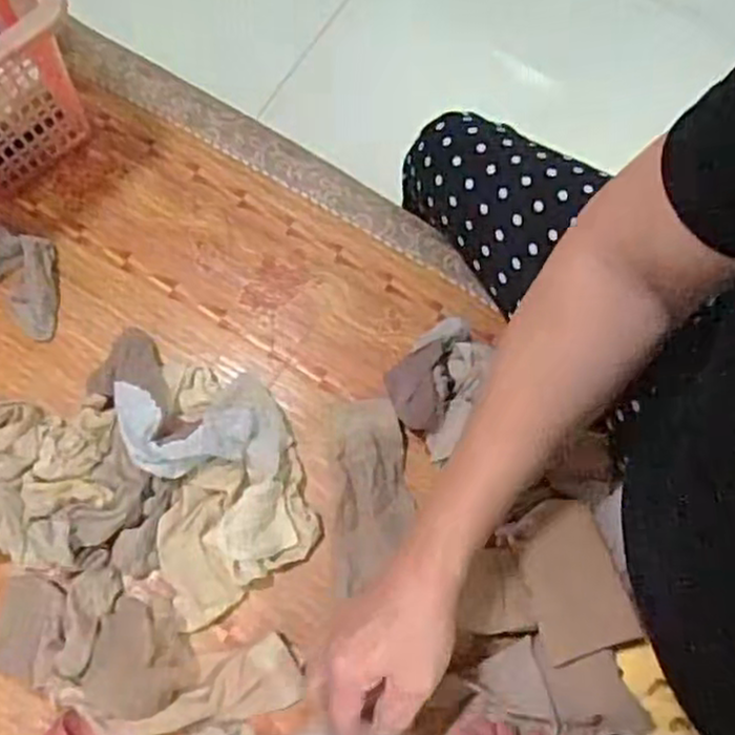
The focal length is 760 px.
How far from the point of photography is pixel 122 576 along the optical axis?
0.553 metres

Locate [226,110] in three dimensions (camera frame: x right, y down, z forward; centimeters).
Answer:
(-12.8, -23.3, 69.2)

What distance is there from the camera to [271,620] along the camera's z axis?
557 mm

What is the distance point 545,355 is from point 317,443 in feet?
0.758

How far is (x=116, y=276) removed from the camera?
0.635 m

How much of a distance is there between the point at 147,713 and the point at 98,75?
54.6cm

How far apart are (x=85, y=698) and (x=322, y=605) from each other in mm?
174

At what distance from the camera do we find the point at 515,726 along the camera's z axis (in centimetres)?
49.5

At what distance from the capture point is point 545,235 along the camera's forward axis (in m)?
0.576

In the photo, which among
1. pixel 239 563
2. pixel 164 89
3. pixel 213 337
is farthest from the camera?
pixel 164 89

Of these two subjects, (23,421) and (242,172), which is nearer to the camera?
(23,421)

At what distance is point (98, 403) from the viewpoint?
0.581m

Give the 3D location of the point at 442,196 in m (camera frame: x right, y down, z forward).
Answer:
(0.062, -0.141, 0.630)

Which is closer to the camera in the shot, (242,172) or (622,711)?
(622,711)

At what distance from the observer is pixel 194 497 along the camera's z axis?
567 mm

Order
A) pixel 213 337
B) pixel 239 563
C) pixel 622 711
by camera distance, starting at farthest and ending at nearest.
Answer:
pixel 213 337 → pixel 239 563 → pixel 622 711

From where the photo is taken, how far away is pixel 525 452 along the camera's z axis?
0.440 meters

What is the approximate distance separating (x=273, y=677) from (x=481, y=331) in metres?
0.310

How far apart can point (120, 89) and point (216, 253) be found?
7.50 inches

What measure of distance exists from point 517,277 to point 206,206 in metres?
0.272

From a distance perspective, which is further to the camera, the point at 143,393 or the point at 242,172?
the point at 242,172

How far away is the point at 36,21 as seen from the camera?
21.11 inches

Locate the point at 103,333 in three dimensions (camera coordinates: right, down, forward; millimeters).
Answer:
(-215, -28, 622)
